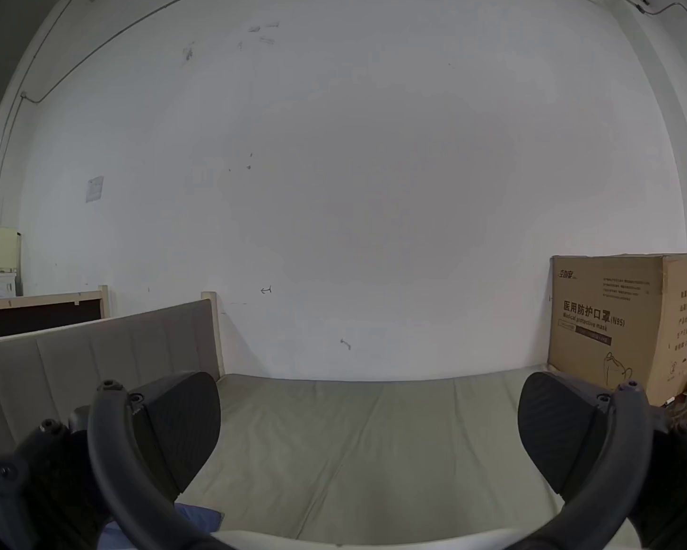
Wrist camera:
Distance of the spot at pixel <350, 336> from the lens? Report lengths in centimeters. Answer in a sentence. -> The range from the camera to the spot at pixel <350, 336> is 109.0 cm.
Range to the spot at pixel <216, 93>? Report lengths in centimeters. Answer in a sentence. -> Seen from the camera, the spot at pixel <216, 93> lies at a depth of 110.5 cm.
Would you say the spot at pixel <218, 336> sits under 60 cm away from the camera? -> Nope.
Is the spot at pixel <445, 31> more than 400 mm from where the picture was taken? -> Yep.
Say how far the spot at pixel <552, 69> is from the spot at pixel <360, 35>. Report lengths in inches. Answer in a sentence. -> The actual distance between the spot at pixel <552, 69> and the spot at pixel <360, 35> is close to 42.2 in.
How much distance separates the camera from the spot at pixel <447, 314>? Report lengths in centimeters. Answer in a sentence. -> Seen from the camera, the spot at pixel <447, 314> lies at a depth of 103.4 cm.
